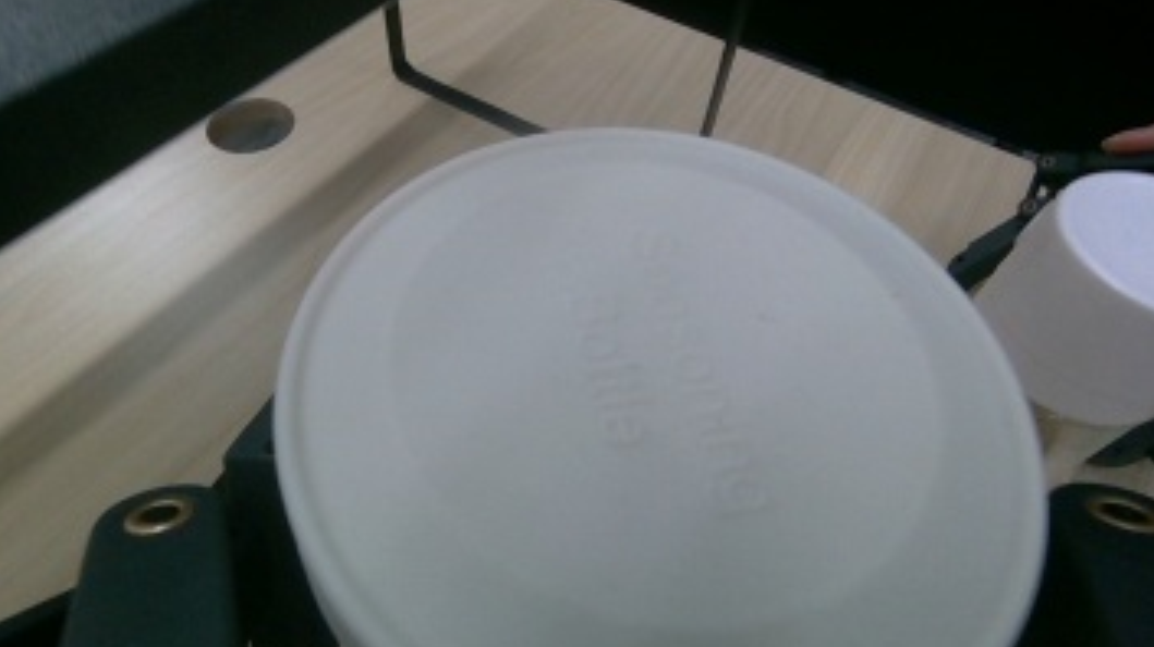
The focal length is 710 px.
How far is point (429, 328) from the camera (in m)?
0.08
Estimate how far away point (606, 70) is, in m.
0.46
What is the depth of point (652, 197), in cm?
8.8
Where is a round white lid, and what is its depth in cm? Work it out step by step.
Pixel: (652, 426)
Edge pixels: (276, 423), (1031, 423)
Span in the image = 1031 - 276 = 755 px
Physical span: about 7.7 cm
Depth = focal length * physical span / span in the image = 710 * 7.7 / 755 = 7.2 cm
